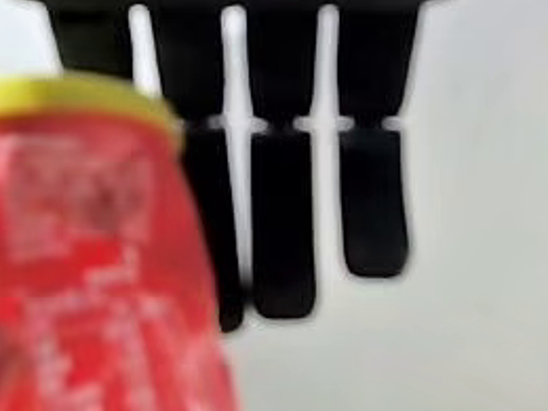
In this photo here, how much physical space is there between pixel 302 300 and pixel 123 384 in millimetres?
39

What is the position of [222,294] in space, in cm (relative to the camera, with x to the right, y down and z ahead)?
(-0.9, 1.5, 11.1)

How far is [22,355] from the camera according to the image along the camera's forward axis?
83mm

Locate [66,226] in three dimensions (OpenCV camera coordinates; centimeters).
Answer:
(-2.9, 0.3, 8.7)

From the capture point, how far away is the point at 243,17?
9.6cm

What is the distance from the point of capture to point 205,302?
0.323 feet

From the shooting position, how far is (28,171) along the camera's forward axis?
0.289 feet

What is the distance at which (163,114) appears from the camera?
4.02 inches

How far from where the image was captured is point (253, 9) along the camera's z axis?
0.287 feet

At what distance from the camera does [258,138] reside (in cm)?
11.2

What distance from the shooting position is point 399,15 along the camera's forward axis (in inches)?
3.90

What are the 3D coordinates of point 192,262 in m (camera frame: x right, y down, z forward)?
(-0.012, 0.008, 0.098)

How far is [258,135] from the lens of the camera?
113 millimetres
